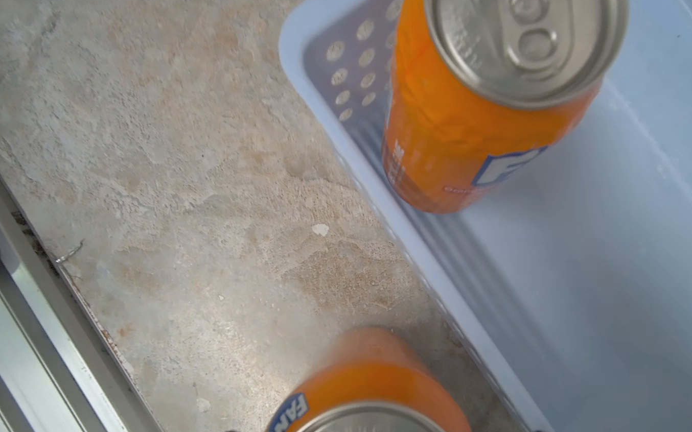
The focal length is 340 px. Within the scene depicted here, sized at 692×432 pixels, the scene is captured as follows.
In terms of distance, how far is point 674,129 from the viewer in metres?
0.196

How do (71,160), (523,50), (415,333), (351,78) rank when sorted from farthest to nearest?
(71,160) → (415,333) → (351,78) → (523,50)

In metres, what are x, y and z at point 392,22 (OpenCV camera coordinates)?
(0.020, -0.075, 0.152)

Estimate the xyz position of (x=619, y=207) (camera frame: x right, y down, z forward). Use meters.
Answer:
(0.165, -0.005, 0.191)

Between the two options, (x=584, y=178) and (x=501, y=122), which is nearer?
(x=501, y=122)

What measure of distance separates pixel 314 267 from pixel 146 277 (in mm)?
95

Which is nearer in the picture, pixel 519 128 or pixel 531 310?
pixel 519 128

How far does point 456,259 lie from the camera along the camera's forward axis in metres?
0.194

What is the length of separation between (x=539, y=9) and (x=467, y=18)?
0.019m

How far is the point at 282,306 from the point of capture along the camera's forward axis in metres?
0.200

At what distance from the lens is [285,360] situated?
194 millimetres

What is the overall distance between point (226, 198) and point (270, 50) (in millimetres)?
90

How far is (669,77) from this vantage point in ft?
0.662

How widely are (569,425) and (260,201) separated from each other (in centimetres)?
21.5

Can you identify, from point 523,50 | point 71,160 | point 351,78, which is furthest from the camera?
point 71,160

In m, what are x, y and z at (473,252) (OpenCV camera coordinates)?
(0.075, 0.020, 0.194)

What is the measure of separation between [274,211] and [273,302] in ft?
0.162

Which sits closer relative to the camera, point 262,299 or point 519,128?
point 519,128

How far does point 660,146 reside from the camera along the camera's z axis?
19.5cm

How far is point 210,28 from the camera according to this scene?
0.233 meters

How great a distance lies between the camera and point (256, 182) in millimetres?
214

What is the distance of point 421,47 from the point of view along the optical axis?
97 millimetres

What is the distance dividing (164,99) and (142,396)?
0.526 ft
